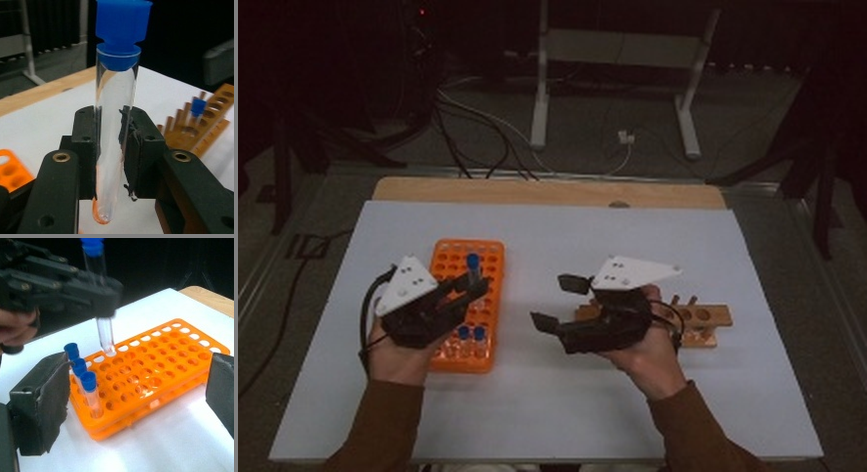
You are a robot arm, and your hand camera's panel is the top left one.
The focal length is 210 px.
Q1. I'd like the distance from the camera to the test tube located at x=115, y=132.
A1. 0.073 m

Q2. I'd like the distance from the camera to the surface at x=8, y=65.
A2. 2.029 m

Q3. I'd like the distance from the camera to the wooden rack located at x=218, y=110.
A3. 0.346 m

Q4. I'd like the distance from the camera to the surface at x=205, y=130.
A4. 0.301 m

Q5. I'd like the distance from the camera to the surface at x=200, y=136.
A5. 0.287 m

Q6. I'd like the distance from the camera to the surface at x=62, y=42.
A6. 2.514 m

